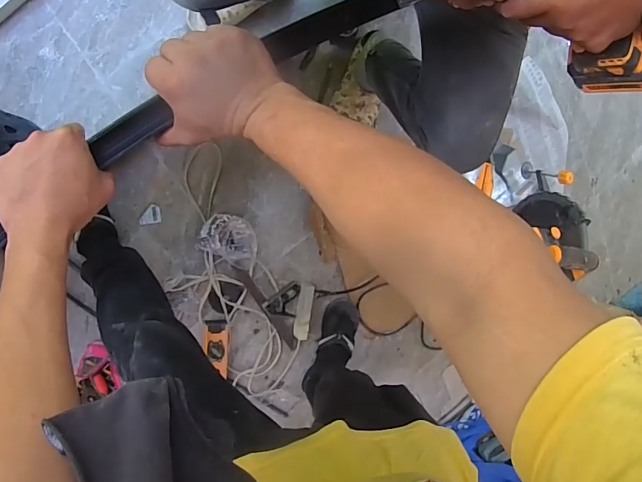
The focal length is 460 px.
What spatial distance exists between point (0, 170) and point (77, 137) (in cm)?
7.2

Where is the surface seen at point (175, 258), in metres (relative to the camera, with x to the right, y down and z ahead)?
(-0.336, 0.037, 1.023)

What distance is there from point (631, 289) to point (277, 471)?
1939 mm

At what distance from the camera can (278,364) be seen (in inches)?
46.21

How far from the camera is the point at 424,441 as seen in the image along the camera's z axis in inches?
21.15

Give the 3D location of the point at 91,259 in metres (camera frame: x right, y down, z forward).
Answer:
(-0.473, 0.032, 0.864)

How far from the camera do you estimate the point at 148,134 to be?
0.381m

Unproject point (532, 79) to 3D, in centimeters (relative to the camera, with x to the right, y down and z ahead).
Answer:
(63.6, -50.0, 122.4)

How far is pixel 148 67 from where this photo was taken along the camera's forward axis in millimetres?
355

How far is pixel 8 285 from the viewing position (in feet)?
0.899

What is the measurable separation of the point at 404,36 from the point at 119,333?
933 mm

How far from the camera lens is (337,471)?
446 millimetres

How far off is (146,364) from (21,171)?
37.2 cm

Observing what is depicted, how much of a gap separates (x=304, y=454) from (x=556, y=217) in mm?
762

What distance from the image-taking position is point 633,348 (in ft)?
0.570

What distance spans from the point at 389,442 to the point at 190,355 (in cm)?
32.1

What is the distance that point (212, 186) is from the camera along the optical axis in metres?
1.019

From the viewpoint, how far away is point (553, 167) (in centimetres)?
135.4
